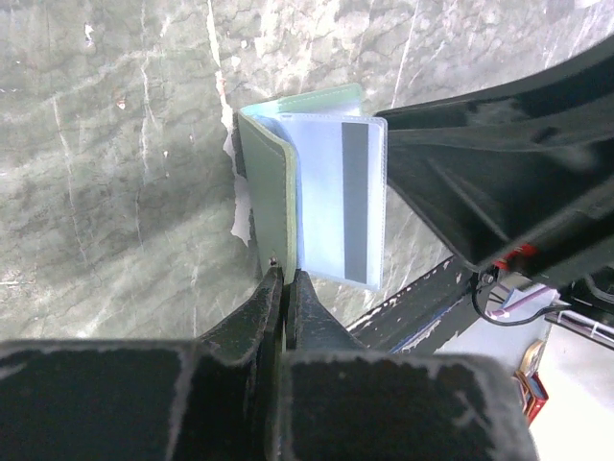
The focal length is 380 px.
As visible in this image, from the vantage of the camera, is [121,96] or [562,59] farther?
[562,59]

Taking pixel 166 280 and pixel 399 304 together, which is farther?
pixel 399 304

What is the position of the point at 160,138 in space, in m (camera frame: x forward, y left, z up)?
(0.158, 0.062, 0.040)

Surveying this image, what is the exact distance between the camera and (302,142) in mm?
155

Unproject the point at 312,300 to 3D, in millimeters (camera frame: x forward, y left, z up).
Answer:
(115, -2, -20)

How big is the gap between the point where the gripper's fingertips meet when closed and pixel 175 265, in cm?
7.3

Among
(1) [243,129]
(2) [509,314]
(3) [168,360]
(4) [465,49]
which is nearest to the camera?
(3) [168,360]

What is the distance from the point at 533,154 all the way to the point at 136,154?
15.4 centimetres

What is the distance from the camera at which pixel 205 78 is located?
163 millimetres

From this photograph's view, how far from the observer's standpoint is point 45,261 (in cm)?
14.5

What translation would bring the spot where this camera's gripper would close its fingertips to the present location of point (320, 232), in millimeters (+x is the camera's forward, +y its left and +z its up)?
(8, -5, 19)

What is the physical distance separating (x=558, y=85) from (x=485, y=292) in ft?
1.13

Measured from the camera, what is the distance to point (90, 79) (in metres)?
0.14

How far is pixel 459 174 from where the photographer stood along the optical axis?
0.515 feet

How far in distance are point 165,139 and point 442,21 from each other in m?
0.21

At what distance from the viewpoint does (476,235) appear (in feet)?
0.56

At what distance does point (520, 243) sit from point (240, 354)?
0.12 m

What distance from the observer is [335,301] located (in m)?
0.27

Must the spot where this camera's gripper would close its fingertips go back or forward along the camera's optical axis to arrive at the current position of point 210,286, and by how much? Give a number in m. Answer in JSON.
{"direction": "forward", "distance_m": 0.050}

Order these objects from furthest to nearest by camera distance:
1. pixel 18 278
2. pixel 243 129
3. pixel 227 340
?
pixel 243 129, pixel 18 278, pixel 227 340

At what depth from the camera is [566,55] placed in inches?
15.95

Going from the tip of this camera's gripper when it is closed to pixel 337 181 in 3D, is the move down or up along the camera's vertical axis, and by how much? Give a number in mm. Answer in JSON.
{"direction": "up", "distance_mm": 39}

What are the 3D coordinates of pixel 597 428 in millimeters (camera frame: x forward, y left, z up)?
(933, -730, -490)

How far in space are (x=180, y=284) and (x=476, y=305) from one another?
337 millimetres

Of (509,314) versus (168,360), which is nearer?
(168,360)

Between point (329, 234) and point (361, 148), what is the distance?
0.04m

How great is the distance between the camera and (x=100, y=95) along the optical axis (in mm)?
140
